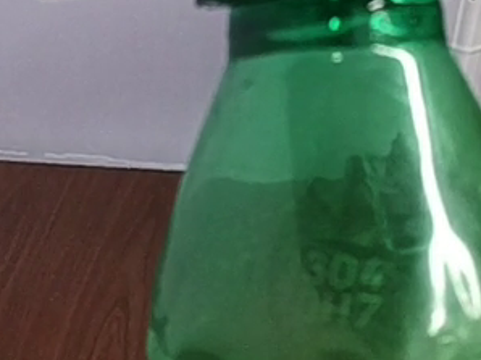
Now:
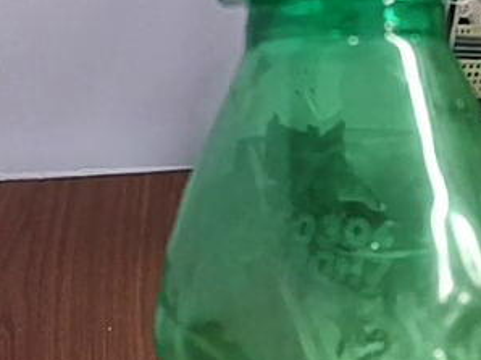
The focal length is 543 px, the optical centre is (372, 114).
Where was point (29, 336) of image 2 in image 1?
[144, 320]
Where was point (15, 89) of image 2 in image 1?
[149, 82]
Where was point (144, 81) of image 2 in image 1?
hidden
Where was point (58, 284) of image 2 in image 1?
hidden
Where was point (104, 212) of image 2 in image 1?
hidden
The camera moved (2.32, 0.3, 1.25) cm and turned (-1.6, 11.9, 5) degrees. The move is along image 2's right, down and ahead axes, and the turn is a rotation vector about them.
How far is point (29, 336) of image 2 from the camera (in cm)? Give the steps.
In image 1: (144, 320)
Lens distortion: too large to triangulate
Depth by eye ≈ 40.1 cm
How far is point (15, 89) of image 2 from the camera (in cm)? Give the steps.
In image 1: (149, 82)
Lens distortion: too large to triangulate
Depth by eye ≈ 60.2 cm
